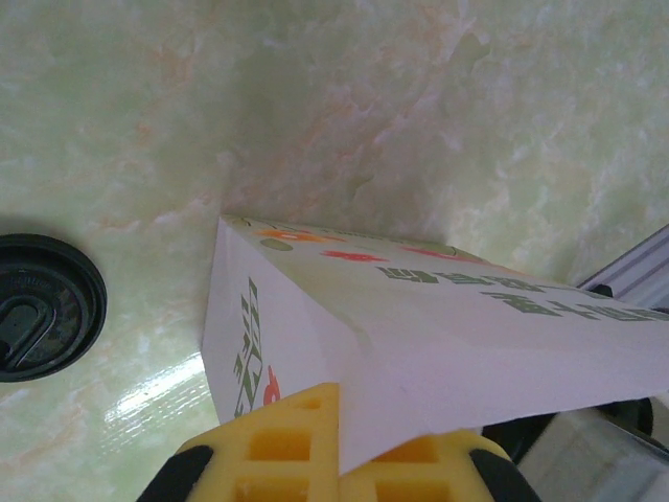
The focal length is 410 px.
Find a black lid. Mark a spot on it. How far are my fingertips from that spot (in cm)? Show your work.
Where the fingertips would meet: pixel (339, 379), depth ≈ 9.5 cm
Black lid: pixel (52, 288), depth ≈ 24.1 cm
Forward = object depth - fingertip depth = 24.1 - 9.5 = 14.6 cm
Right of the fingertips ≈ -16.8 cm
Down from the fingertips ≈ -0.8 cm
Straight-line distance = √(forward² + right² + down²) = √(14.6² + (-16.8)² + (-0.8)²) = 22.3 cm
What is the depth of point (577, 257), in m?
0.459
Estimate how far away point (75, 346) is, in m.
0.255
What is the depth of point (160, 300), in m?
0.294
